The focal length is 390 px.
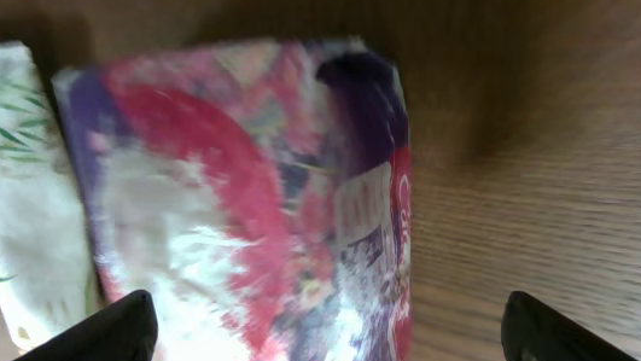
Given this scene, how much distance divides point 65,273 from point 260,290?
0.206 m

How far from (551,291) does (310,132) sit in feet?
0.324

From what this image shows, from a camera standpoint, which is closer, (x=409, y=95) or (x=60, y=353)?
(x=60, y=353)

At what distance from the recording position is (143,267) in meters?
0.130

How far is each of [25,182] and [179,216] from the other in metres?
0.164

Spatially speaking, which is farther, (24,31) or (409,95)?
(24,31)

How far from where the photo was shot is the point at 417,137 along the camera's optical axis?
0.134 metres

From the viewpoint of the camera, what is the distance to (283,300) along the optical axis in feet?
0.357

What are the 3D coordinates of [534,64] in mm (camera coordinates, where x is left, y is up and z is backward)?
(-62, 33, -111)

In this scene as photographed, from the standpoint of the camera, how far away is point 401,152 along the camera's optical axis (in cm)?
12.3

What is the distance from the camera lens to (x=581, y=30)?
0.338 ft

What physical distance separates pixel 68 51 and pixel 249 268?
191mm

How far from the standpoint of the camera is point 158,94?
0.113 m

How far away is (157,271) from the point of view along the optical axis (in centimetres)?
12.6

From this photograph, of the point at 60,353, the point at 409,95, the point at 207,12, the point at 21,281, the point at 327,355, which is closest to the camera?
the point at 60,353

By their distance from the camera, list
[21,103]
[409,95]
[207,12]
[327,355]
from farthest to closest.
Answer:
[21,103] > [207,12] > [409,95] > [327,355]

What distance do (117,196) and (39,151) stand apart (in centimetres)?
13.2

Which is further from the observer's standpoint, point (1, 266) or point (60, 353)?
point (1, 266)

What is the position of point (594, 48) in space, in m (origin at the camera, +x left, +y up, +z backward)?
(-0.074, 0.035, -0.103)

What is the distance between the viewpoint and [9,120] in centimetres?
20.8

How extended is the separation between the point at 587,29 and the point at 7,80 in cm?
26.1

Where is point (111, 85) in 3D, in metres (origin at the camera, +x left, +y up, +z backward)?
(0.066, 0.030, -0.124)

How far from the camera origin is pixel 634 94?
0.333 feet
